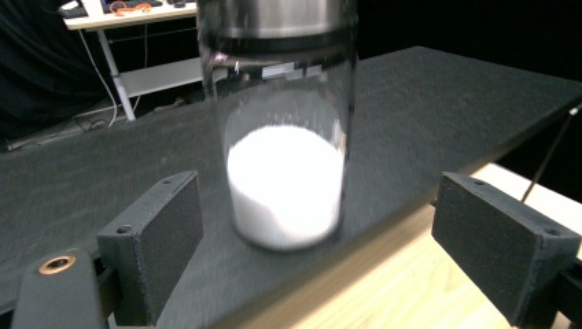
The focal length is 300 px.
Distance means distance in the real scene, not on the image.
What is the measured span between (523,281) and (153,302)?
86 mm

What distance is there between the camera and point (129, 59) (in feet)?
5.731

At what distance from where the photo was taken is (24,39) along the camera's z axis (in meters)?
1.582

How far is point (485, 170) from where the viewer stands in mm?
487

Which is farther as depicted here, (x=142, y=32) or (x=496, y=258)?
(x=142, y=32)

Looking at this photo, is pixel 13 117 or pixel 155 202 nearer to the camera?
pixel 155 202

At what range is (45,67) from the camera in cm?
169.6

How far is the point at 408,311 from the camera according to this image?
306 mm

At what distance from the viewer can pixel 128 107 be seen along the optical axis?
67.82 inches

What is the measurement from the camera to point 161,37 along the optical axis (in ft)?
5.722

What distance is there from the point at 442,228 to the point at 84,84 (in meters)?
2.240

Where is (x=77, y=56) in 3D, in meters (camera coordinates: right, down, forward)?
(-1.264, -0.640, 1.749)

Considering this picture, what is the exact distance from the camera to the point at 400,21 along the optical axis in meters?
1.085

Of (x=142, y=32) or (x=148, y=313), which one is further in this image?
(x=142, y=32)

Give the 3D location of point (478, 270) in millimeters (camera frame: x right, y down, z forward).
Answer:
(52, 29, 82)

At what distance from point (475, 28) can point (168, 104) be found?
1.844 meters

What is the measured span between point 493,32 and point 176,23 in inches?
63.22
